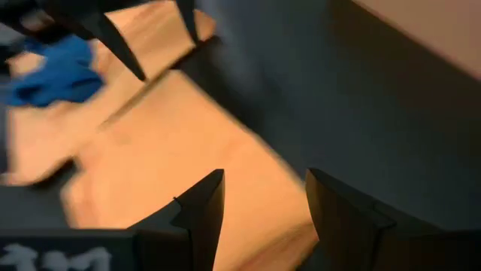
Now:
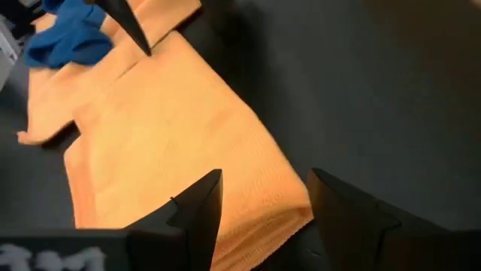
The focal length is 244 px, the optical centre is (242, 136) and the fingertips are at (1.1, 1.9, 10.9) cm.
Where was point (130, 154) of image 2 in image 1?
[138, 187]
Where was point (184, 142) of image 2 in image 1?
[194, 172]
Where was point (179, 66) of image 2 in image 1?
[181, 100]
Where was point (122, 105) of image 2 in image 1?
[125, 139]
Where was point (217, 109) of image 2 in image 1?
[225, 138]
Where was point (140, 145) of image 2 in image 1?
[148, 178]
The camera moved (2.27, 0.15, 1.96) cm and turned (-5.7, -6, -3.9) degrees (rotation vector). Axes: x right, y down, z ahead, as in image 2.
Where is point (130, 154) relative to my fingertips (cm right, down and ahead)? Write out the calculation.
Same point in image 1: (138, 187)
Lens distortion: small
With the camera's turn undone = (138, 187) rotated by (5.7, 6, 3.9) degrees = (166, 155)
Parallax in x = 166 - 130 = 36 px
Pixels from centre = 166 - 242 = -76 px
Depth = (focal length × move right - pixels from centre × move ahead) / parallax = (244 × 2.27 - (-76) × 1.96) / 36 = (553.88 - (-148.96)) / 36 = 702.84 / 36 = 19.5 cm
Right of the camera = (x - centre x) × depth / focal length = (130 - 242) × 19.5 / 244 = -9.0 cm
Down from the camera = (y - centre y) × depth / focal length = (154 - 136) × 19.5 / 244 = 1.4 cm
From the fingertips = (right, down, depth) - fingertips = (-9.0, 1.4, 19.5) - (1.1, 1.9, 10.9) = (-10.1, -0.5, 8.6) cm
Between the fingers? no
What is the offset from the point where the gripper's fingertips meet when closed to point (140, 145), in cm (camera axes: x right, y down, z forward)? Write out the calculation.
Same point in image 1: (148, 178)
Lens distortion: small
With the camera's turn undone = (148, 178) rotated by (5.7, 6, 3.9) degrees = (175, 147)
Parallax in x = 175 - 140 = 35 px
Pixels from centre = 175 - 242 = -67 px
Depth = (focal length × move right - pixels from centre × move ahead) / parallax = (244 × 2.27 - (-67) × 1.96) / 35 = (553.88 - (-131.32)) / 35 = 685.2 / 35 = 19.6 cm
Right of the camera = (x - centre x) × depth / focal length = (140 - 242) × 19.6 / 244 = -8.2 cm
Down from the camera = (y - centre y) × depth / focal length = (145 - 136) × 19.6 / 244 = 0.7 cm
From the fingertips = (right, down, depth) - fingertips = (-8.2, 0.7, 19.6) - (1.1, 1.9, 10.9) = (-9.3, -1.2, 8.7) cm
Between the fingers? no
